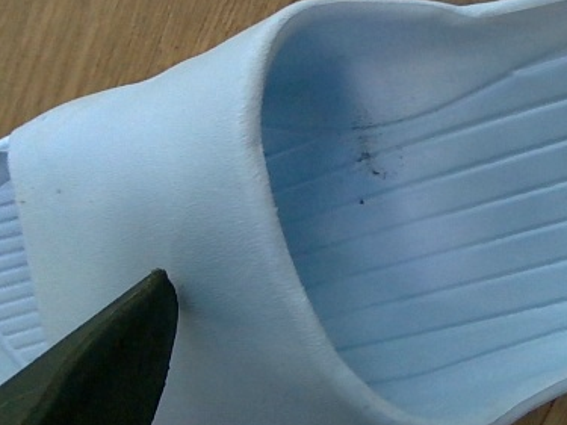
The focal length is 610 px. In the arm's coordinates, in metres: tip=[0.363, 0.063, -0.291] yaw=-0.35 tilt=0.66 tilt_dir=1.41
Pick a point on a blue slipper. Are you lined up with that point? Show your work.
Blue slipper: pixel (483, 201)
Where the gripper would land if it went straight down: (419, 274)
Offset right in the picture ≈ 0.014 m
Offset up in the picture ≈ 0.017 m
Picture right, in the arm's axes = (cos(yaw), sin(yaw)) = (cos(-0.35), sin(-0.35)) = (0.939, -0.343)
Picture up, in the arm's axes = (-sin(yaw), cos(yaw)) = (0.343, 0.939)
Move = offset right × picture right + offset up × picture up = 0.014 × (0.939, -0.343) + 0.017 × (0.343, 0.939) = (0.019, 0.011) m
New position = tip + move = (0.363, 0.063) + (0.019, 0.011) = (0.382, 0.074) m
Length of the move = √(0.019² + 0.011²) = 0.022 m
Lined up (within 0.02 m)? 0.022 ≥ 0.02, so no
